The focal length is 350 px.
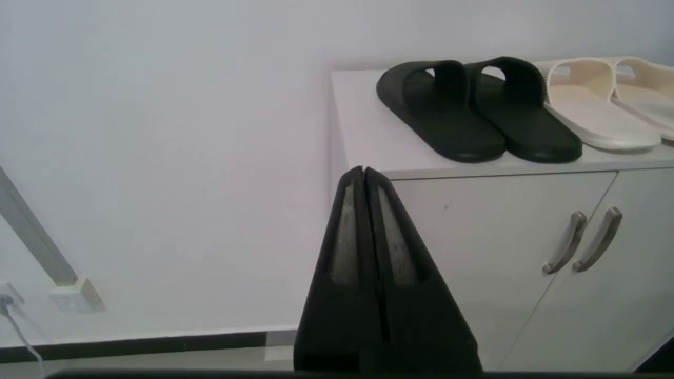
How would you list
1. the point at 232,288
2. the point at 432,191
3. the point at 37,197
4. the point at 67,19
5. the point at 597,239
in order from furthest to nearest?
1. the point at 232,288
2. the point at 37,197
3. the point at 67,19
4. the point at 597,239
5. the point at 432,191

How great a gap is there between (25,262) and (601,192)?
3.486ft

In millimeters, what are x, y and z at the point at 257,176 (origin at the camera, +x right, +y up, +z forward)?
(-150, 35, 682)

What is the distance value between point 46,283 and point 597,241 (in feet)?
3.539

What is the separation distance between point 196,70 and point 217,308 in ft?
2.073

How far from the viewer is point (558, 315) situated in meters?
0.528

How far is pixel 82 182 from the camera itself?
2.140 feet

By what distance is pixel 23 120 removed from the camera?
0.579 metres

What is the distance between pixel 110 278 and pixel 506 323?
85.2 centimetres

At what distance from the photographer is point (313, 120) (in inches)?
24.65

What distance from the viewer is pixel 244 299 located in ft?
2.964

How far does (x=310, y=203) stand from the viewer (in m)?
0.730

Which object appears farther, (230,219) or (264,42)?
(230,219)

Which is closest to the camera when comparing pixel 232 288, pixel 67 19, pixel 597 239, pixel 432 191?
pixel 432 191

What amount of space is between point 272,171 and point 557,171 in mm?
485

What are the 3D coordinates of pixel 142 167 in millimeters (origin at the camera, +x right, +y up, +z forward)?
(-363, 49, 648)

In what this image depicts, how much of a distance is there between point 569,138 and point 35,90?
2.529 ft

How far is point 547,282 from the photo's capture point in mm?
468

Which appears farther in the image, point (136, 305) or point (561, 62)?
point (136, 305)

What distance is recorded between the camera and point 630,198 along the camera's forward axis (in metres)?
0.386

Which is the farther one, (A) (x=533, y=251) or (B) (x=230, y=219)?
(B) (x=230, y=219)

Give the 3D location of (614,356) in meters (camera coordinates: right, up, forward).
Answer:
(0.547, -0.315, 0.644)

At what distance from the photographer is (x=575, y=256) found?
43.5 cm
